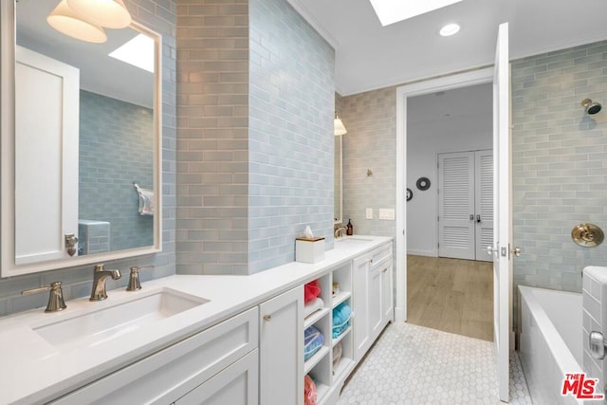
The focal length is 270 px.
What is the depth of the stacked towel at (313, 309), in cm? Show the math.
Edges: (303, 312), (323, 301)
True size: about 13.0 cm
Size in pixels = sqrt((323 - 303)^2 + (312 - 301)^2) = 23 px
Distance = focal length * true size / size in pixels = 270 * 13.0 / 23 = 152.6 cm
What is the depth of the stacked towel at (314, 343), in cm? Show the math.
Edges: (310, 326), (309, 358)
True size: about 18.5 cm
Size in pixels = sqrt((310 - 309)^2 + (358 - 326)^2) = 32 px
Distance = focal length * true size / size in pixels = 270 * 18.5 / 32 = 156.1 cm
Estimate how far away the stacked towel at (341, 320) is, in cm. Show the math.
Edges: (340, 303), (340, 335)
True size: about 21.4 cm
Size in pixels = 335 - 303 = 32 px
Distance = focal length * true size / size in pixels = 270 * 21.4 / 32 = 180.6 cm
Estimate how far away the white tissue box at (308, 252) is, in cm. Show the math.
Edges: (294, 250), (325, 250)
True size: about 19.0 cm
Size in pixels = 325 - 294 = 31 px
Distance = focal length * true size / size in pixels = 270 * 19.0 / 31 = 165.5 cm
